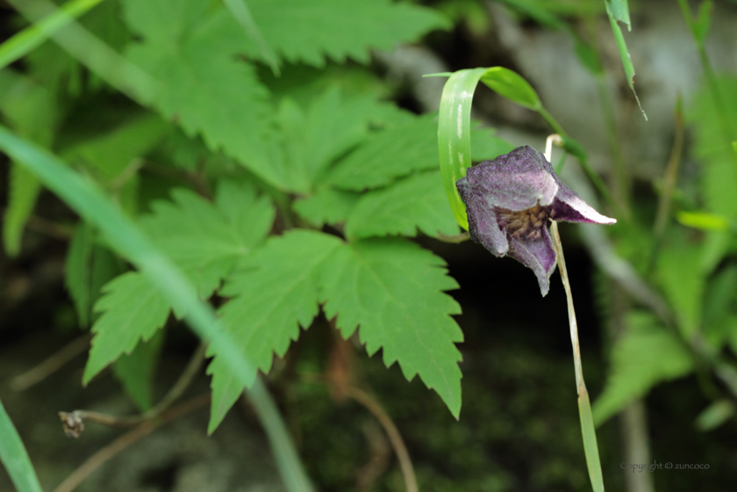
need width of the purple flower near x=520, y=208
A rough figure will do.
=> 22 millimeters
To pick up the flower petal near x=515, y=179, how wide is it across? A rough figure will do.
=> 12 millimeters
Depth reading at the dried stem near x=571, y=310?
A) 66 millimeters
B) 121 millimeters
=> B
